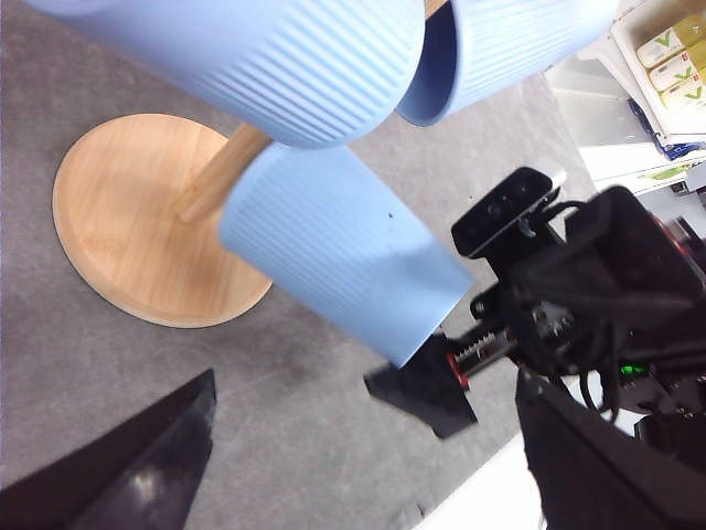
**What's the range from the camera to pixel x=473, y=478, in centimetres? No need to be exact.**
44 centimetres

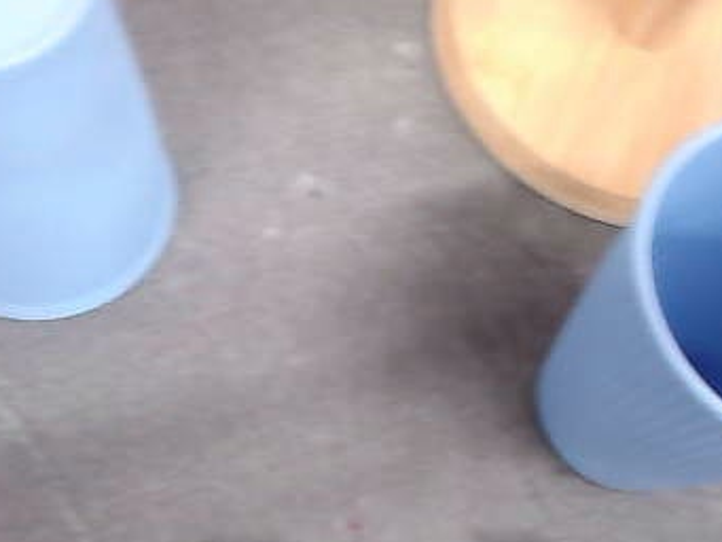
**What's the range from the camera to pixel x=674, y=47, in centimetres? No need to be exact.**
36 centimetres

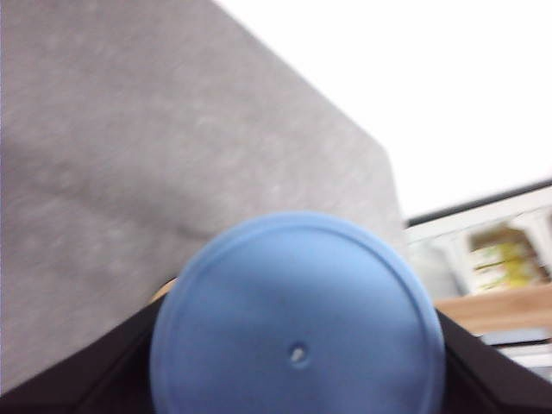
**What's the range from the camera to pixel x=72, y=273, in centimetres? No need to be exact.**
33 centimetres

